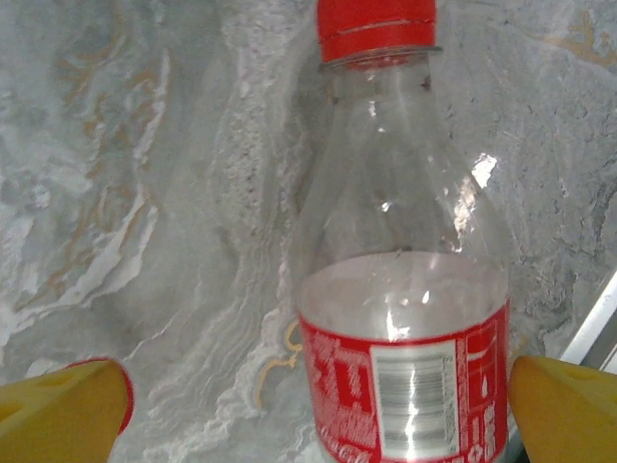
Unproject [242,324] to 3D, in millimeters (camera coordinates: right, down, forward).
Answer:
(-27, 38, 160)

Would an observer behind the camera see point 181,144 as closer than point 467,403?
No

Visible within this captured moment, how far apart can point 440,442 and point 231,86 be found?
12.6 cm

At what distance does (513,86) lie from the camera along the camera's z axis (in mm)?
130

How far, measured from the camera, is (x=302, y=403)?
16.7cm

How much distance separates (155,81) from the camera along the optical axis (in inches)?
5.47

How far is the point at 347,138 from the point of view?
5.44 inches

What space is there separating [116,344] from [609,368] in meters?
0.206

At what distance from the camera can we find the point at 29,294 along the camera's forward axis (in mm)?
166

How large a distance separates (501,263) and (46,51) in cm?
18.1

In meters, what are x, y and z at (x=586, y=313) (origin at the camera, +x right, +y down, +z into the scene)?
(0.109, 0.032, 0.151)

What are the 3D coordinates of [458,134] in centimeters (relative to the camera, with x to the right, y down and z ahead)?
(5.2, -3.4, 13.6)

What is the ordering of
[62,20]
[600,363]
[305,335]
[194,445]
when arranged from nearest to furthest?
[305,335] < [62,20] < [600,363] < [194,445]

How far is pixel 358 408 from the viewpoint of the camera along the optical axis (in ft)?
0.329

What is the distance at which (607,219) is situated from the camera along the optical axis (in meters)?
0.140

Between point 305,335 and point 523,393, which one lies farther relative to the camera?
point 305,335

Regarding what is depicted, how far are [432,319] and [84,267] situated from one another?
0.457 feet

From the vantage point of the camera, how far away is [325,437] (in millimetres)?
114

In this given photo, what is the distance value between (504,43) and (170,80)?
4.51 inches

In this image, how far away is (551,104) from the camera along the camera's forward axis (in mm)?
131

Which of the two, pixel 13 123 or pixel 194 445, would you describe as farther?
pixel 194 445

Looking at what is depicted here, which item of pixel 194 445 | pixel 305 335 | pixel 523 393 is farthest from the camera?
pixel 194 445
